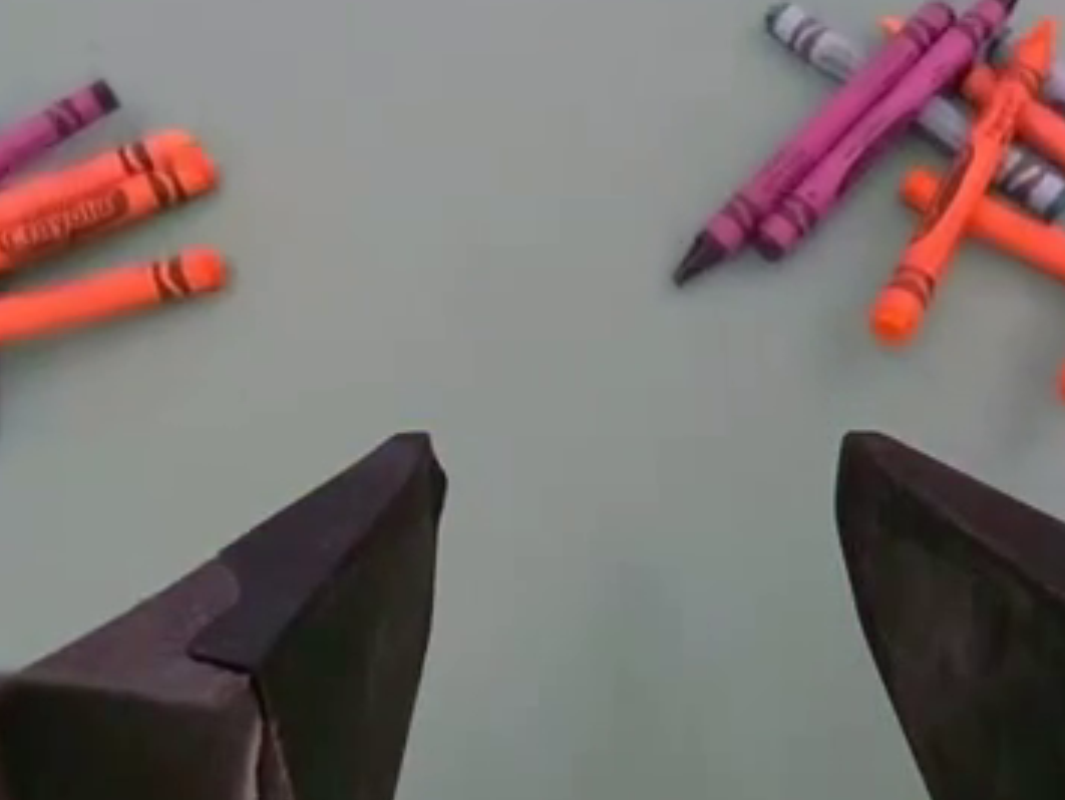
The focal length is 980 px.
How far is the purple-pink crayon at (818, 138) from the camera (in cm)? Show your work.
Real size ≈ 9.3 cm
Opposite edges: (676, 285), (946, 6)
Apparent size = √((946 − 676)² + (285 − 6)²) = 388 px
Distance = focal length × real size ÷ apparent size = 980 × 9.3 ÷ 388 = 23.5 cm
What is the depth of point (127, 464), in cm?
20.6
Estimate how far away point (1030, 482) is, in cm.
19.7
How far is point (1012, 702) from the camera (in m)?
0.073
